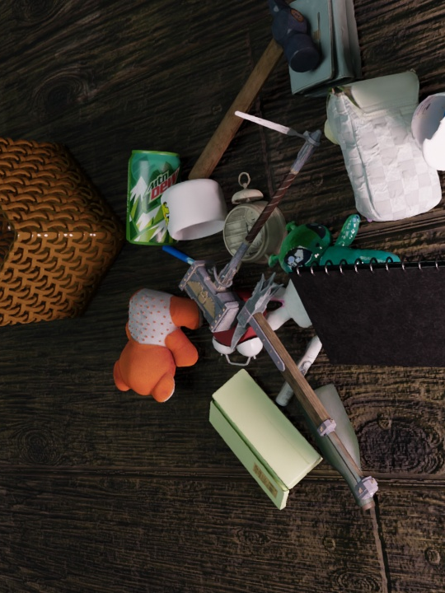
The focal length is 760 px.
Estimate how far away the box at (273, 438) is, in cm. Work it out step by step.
Edge pixels: (218, 388), (299, 481)
Actual size parallel to the image plane ≈ 18.3 cm
Size in pixels = √((299 − 218)² + (481 − 388)²) = 123 px
Distance = focal length × actual size ÷ size in pixels = 760 × 18.3 ÷ 123 = 113.1 cm
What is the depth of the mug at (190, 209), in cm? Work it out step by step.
Edge pixels: (164, 209), (226, 209)
Actual size parallel to the image plane ≈ 9.4 cm
Size in pixels = 226 − 164 = 62 px
Distance = focal length × actual size ÷ size in pixels = 760 × 9.4 ÷ 62 = 115.2 cm
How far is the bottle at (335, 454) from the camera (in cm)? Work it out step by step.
Edge pixels: (315, 389), (364, 509)
Actual size parallel to the image plane ≈ 17.8 cm
Size in pixels = √((364 − 315)² + (509 − 389)²) = 130 px
Distance = focal length × actual size ÷ size in pixels = 760 × 17.8 ÷ 130 = 104.1 cm
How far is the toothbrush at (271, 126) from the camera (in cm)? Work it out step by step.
Edge pixels: (234, 114), (308, 136)
Actual size parallel to the image plane ≈ 9.9 cm
Size in pixels = √((308 − 234)² + (136 − 114)²) = 77 px
Distance = focal length × actual size ÷ size in pixels = 760 × 9.9 ÷ 77 = 97.7 cm
